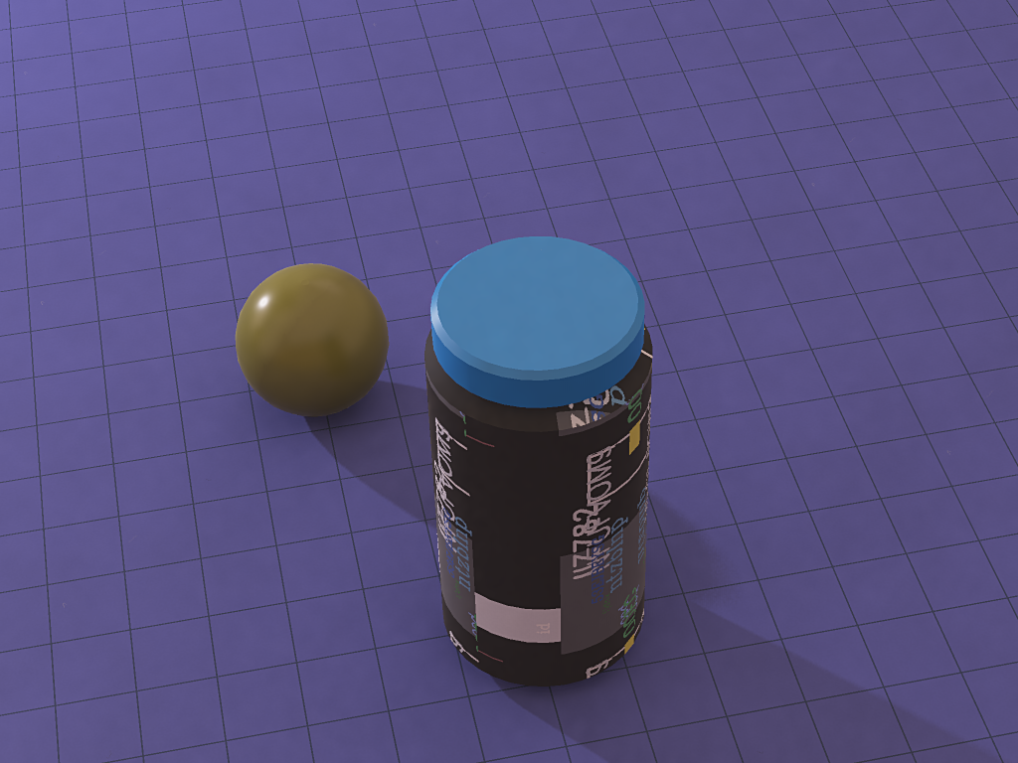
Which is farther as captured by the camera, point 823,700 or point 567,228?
point 567,228

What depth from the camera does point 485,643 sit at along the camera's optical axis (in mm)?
678

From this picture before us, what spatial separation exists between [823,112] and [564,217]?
0.439 ft

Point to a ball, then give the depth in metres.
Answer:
[311,340], 0.747 metres

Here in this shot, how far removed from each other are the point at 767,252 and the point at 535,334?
267 millimetres

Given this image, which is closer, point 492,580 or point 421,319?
point 492,580

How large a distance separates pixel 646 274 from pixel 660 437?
0.092m

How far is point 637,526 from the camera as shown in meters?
0.657

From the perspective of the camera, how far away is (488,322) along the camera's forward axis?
607 mm

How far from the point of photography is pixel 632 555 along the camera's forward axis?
0.664 m

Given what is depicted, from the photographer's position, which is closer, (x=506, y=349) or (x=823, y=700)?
(x=506, y=349)

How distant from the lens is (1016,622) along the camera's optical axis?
70.7cm

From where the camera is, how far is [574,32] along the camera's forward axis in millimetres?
963

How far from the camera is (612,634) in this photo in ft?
2.228

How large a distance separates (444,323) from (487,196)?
0.914 feet

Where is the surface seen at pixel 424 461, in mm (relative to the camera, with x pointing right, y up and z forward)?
(-31, -29, 768)

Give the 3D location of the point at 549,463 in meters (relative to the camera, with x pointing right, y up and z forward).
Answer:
(0.012, -0.024, 0.612)

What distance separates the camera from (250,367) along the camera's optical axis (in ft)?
2.490
